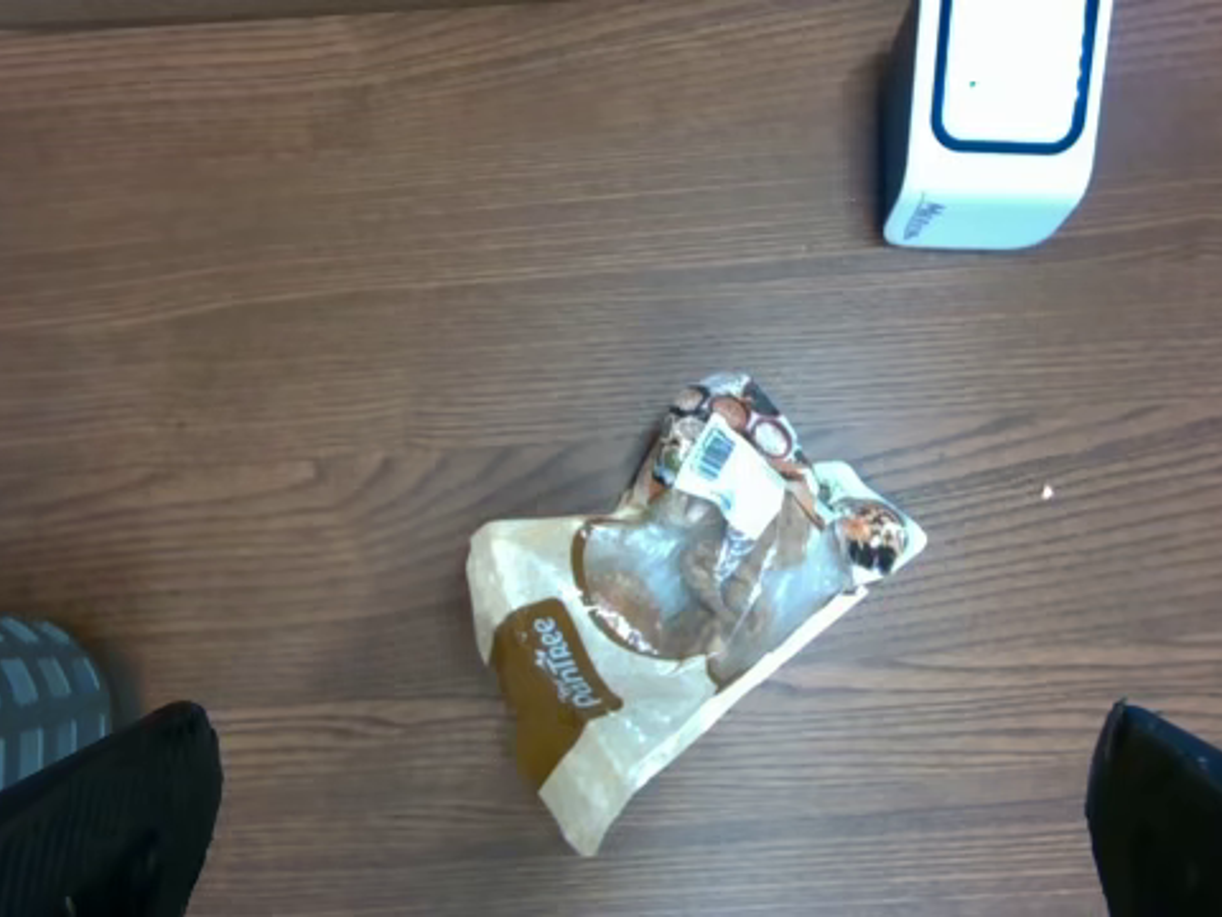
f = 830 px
Prompt: Can you estimate how wide the white label at (x=726, y=475) actually is in cm? Leave out the unit.
Response: 3

Prompt: Estimate the physical length of the white label at (x=726, y=475) from the picture. (in cm) Leave out the unit.
Response: 5

Prompt: Find the depth of the white label at (x=726, y=475). (in cm) Leave out the unit.
Response: 38

